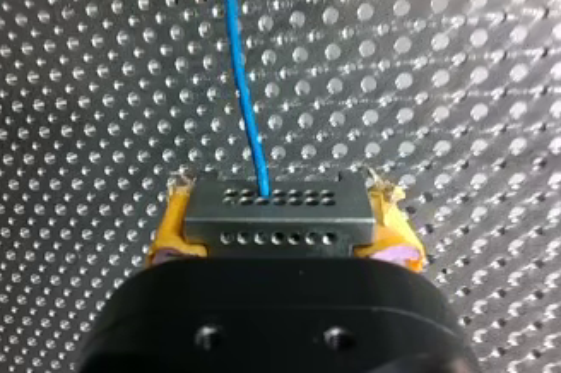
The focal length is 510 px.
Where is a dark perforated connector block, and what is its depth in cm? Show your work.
Position in the image: (307, 223)
Opposite edges: (185, 214), (372, 214)
Size in pixels = 372 - 185 = 187 px
Physical size ≈ 4.1 cm
Depth = focal length · physical size / size in pixels = 510 · 4.1 / 187 = 11.2 cm
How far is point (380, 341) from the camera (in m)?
0.07
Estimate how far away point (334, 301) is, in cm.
7.9
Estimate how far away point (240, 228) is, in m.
0.11
